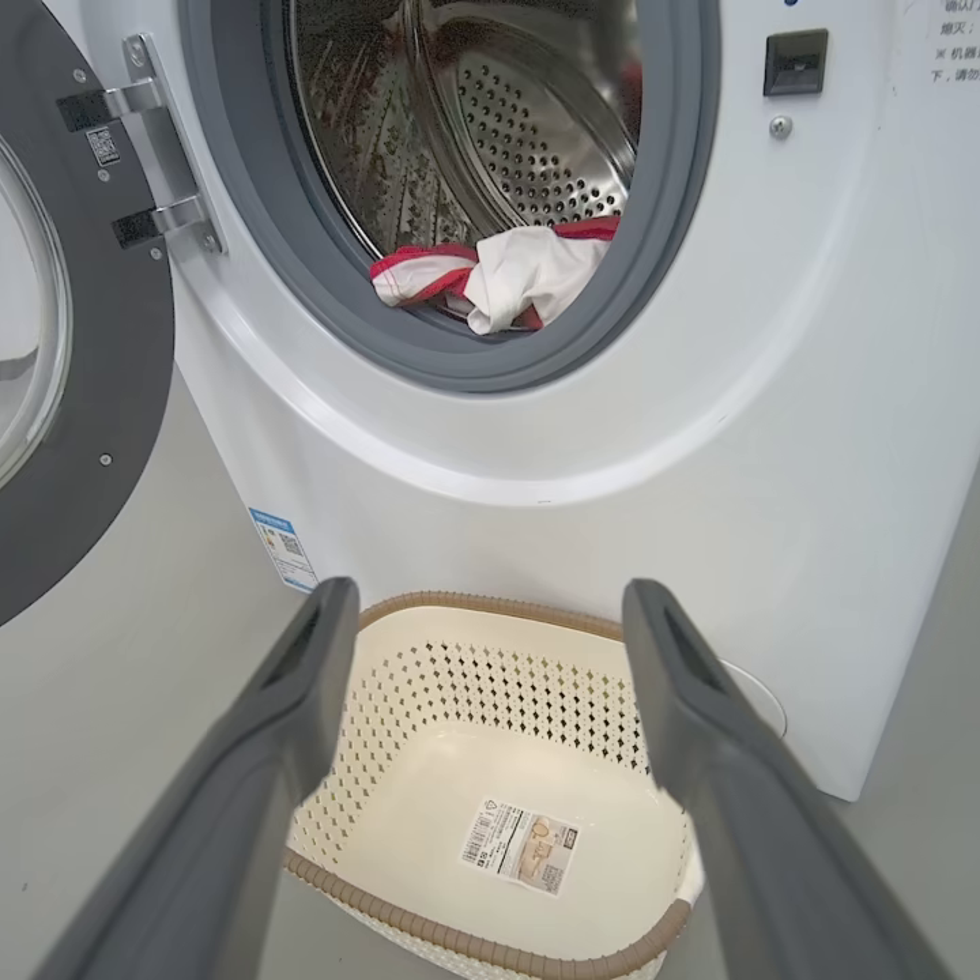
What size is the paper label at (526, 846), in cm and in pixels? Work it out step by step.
Actual size ≈ 8.3 cm
Edges: (471, 826), (570, 863)
Apparent size = sqrt((570 - 471)^2 + (863 - 826)^2) = 106 px
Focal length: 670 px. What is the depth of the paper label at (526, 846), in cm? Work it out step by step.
Depth = focal length * actual size / apparent size = 670 * 8.3 / 106 = 52.5 cm
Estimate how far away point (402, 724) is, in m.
0.604
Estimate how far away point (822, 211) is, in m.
0.270
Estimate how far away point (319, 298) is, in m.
0.479
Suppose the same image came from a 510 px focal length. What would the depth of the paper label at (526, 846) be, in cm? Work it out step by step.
Depth = focal length * actual size / apparent size = 510 * 8.3 / 106 = 39.9 cm
